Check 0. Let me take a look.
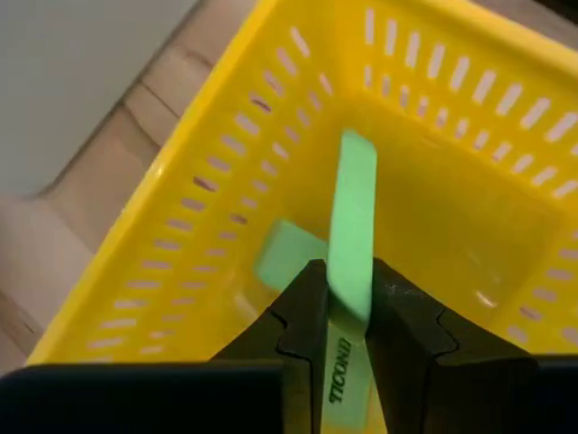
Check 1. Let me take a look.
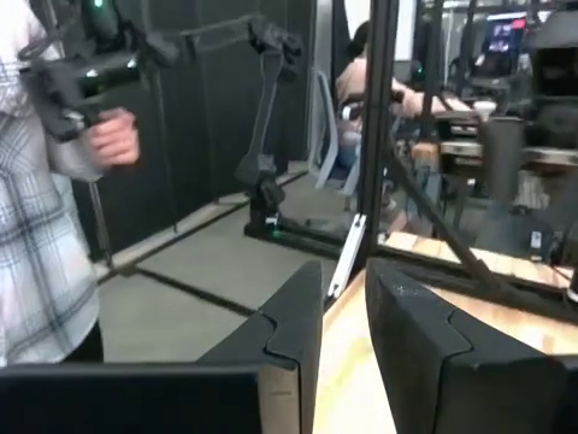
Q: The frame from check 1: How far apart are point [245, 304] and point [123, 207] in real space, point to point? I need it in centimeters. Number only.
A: 105.0
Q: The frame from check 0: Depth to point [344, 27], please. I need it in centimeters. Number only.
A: 11.0
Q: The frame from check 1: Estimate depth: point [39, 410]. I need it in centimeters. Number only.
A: 3.6
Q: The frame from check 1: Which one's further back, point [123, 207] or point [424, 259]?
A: point [123, 207]
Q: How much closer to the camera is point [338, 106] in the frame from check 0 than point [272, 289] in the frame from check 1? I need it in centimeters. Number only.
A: 203.3
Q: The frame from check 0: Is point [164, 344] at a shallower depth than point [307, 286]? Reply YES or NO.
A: NO
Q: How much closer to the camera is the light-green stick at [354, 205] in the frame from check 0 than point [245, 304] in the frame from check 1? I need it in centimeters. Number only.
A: 195.3
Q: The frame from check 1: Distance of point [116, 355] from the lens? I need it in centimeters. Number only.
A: 173.8
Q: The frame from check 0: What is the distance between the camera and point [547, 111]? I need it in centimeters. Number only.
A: 8.9
